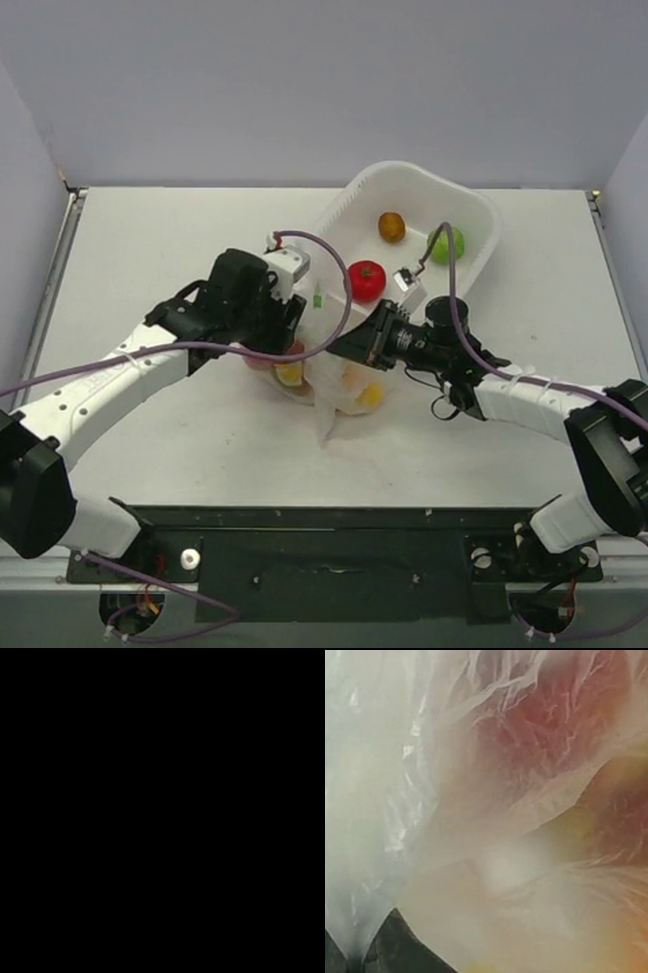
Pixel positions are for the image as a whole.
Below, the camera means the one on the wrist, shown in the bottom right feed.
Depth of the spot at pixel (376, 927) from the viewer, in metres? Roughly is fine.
0.11 m
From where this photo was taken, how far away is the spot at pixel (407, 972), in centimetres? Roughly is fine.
9 cm
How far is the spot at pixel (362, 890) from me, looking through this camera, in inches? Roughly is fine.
5 in
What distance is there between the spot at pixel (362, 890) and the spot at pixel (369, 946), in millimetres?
19 mm
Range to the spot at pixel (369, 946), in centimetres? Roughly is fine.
10 cm
